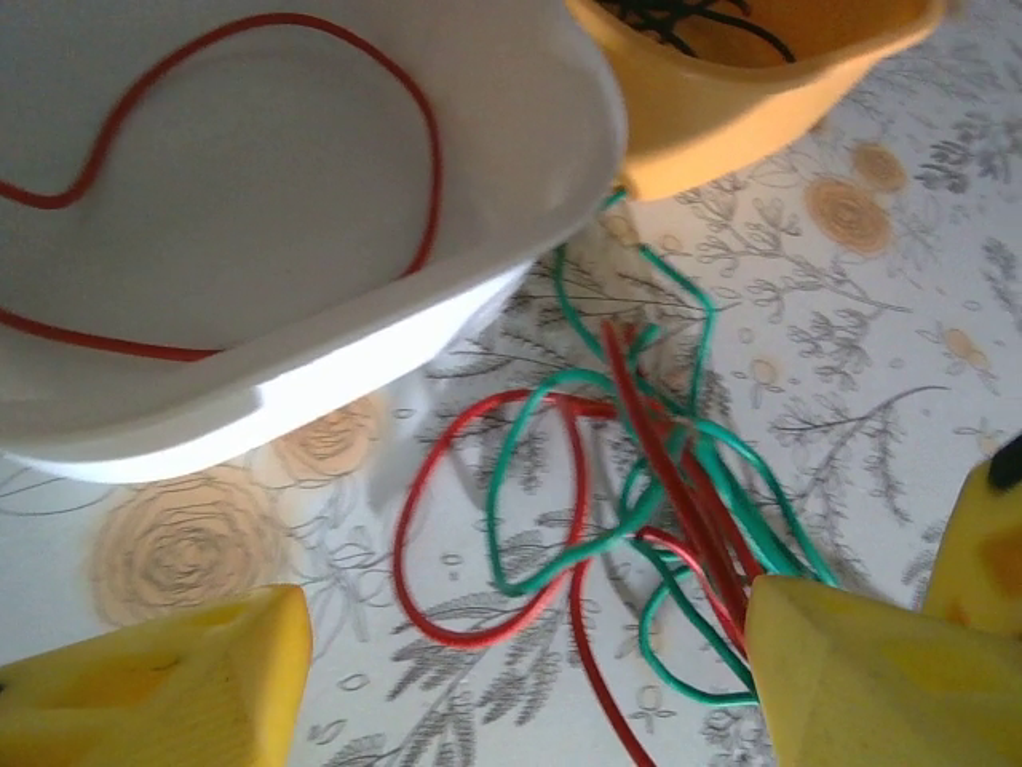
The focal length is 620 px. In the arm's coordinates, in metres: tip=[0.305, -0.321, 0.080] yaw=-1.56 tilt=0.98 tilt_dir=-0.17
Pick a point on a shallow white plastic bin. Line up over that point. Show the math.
Shallow white plastic bin: at (249, 222)
Going straight down, the gripper lands at: (462, 652)
Gap right in the picture ≈ -0.067 m
Gap up in the picture ≈ 0.110 m
Picture right, in the arm's axes = (cos(yaw), sin(yaw)) = (cos(-1.56), sin(-1.56)) = (0.011, -1.000)
Picture up, in the arm's axes = (-sin(yaw), cos(yaw)) = (1.000, 0.011)
Move = gap right · picture right + gap up · picture up = -0.067 · (0.011, -1.000) + 0.110 · (1.000, 0.011) = (0.109, 0.068) m
Target = tip + move = (0.305, -0.321) + (0.109, 0.068) = (0.414, -0.253) m
Length of the move = √(0.109² + 0.068²) = 0.128 m
Lined up already (within 0.02 m)? 0.128 ≥ 0.02, so no
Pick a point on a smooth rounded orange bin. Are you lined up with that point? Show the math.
Smooth rounded orange bin: at (711, 112)
Going straight down, the gripper lands at: (462, 652)
Gap right in the picture ≈ 0.057 m
Gap up in the picture ≈ 0.137 m
Picture right, in the arm's axes = (cos(yaw), sin(yaw)) = (cos(-1.56), sin(-1.56)) = (0.011, -1.000)
Picture up, in the arm's axes = (-sin(yaw), cos(yaw)) = (1.000, 0.011)
Move = gap right · picture right + gap up · picture up = 0.057 · (0.011, -1.000) + 0.137 · (1.000, 0.011) = (0.138, -0.055) m
Target = tip + move = (0.305, -0.321) + (0.138, -0.055) = (0.443, -0.376) m
Length of the move = √(0.138² + (-0.055)²) = 0.149 m
Lined up (within 0.02 m)? 0.149 ≥ 0.02, so no
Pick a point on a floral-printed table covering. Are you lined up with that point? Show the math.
Floral-printed table covering: at (856, 256)
Going straight down, the gripper lands at: (462, 652)
Gap right in the picture ≈ 0.150 m
Gap up in the picture ≈ 0.144 m
Picture right, in the arm's axes = (cos(yaw), sin(yaw)) = (cos(-1.56), sin(-1.56)) = (0.011, -1.000)
Picture up, in the arm's axes = (-sin(yaw), cos(yaw)) = (1.000, 0.011)
Move = gap right · picture right + gap up · picture up = 0.150 · (0.011, -1.000) + 0.144 · (1.000, 0.011) = (0.146, -0.148) m
Target = tip + move = (0.305, -0.321) + (0.146, -0.148) = (0.451, -0.469) m
Length of the move = √(0.146² + (-0.148)²) = 0.208 m
Lined up (within 0.02 m)? 0.208 ≥ 0.02, so no
